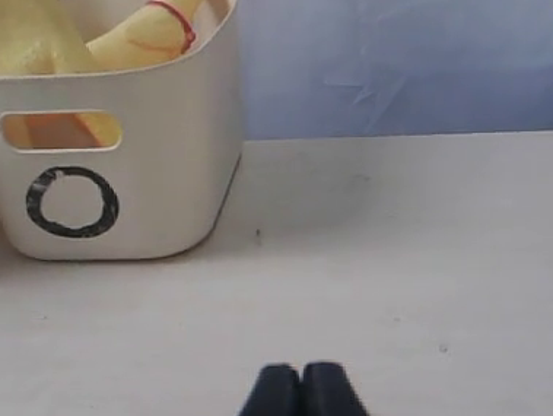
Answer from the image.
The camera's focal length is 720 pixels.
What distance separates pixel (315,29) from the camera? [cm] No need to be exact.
78 cm

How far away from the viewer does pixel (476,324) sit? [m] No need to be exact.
0.42 m

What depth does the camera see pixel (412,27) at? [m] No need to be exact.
0.76 m

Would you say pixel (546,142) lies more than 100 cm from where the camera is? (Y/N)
N

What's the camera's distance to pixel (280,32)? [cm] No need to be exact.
79 cm

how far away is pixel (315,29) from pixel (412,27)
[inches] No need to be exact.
4 in

